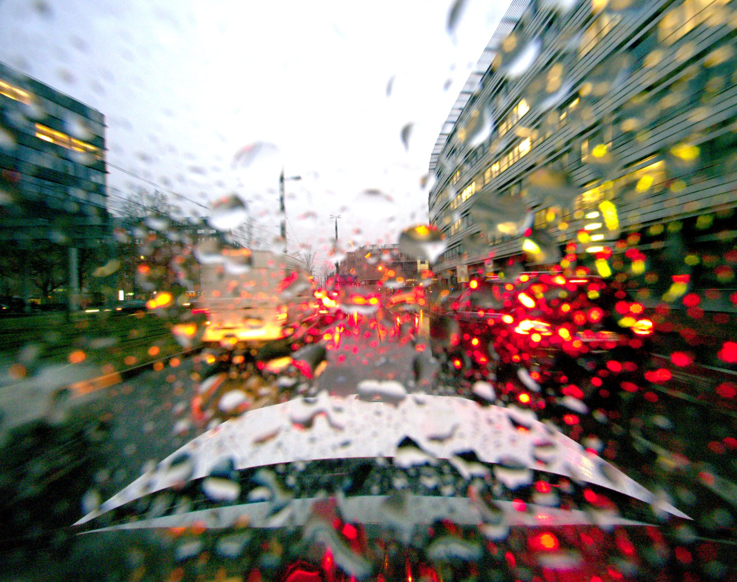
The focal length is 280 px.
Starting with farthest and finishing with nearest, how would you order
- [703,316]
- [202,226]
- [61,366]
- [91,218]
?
[91,218], [703,316], [202,226], [61,366]

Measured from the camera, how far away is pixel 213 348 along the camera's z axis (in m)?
5.97

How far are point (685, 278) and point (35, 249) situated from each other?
40045 millimetres

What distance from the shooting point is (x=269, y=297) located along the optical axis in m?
6.14

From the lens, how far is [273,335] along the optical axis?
6086 mm

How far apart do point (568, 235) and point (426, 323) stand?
42846mm

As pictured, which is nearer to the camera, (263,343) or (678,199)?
(263,343)

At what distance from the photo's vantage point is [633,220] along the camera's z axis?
1279 cm

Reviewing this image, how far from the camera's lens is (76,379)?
93.1 inches

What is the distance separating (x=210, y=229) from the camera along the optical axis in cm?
595

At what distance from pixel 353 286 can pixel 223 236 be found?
948 inches

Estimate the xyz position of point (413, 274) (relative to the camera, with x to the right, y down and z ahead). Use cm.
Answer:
(808, -292, 5631)

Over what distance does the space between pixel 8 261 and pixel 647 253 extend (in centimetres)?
3061

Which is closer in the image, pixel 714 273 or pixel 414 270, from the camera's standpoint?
pixel 714 273

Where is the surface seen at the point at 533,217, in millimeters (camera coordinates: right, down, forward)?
(8455, -3738, 14590)

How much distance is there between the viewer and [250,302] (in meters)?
6.05

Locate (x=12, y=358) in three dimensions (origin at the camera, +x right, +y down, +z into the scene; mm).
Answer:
(-2566, 484, 1957)

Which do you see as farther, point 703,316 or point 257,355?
point 703,316

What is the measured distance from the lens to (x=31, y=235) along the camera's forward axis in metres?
20.0

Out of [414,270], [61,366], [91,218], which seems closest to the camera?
[61,366]

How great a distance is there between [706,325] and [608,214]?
20.9 feet

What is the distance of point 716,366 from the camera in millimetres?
5164

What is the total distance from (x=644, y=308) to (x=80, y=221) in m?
36.3
